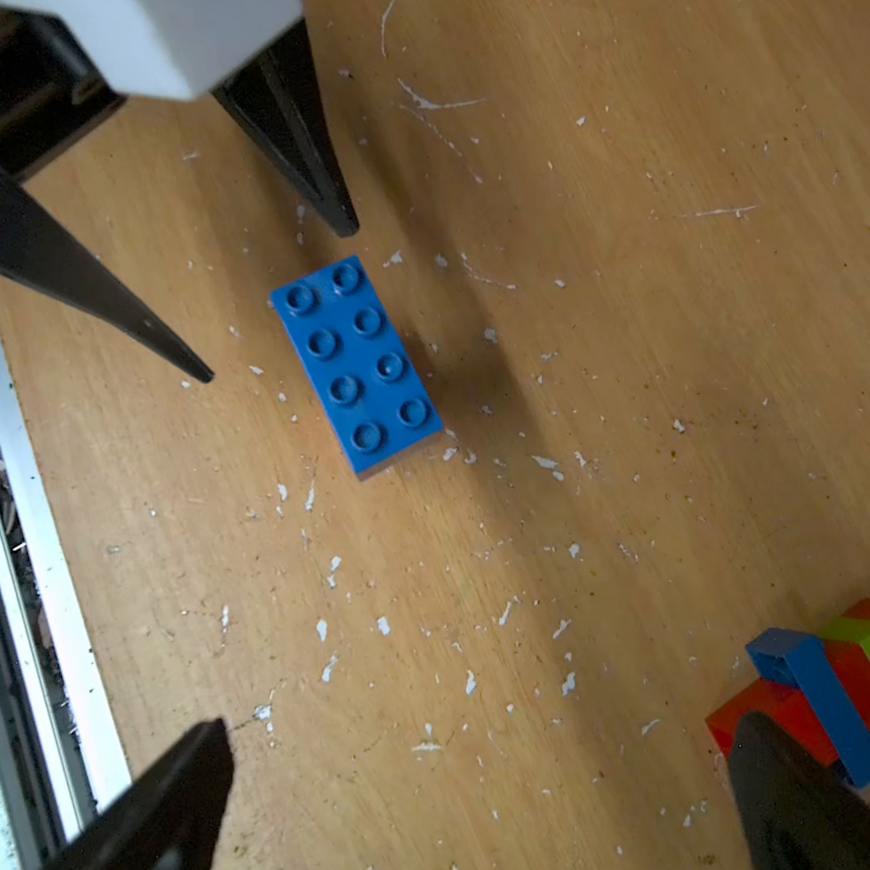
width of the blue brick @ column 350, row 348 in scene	3.1 centimeters
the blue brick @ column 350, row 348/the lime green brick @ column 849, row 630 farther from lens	the lime green brick
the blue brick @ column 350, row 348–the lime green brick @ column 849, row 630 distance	28.1 centimeters
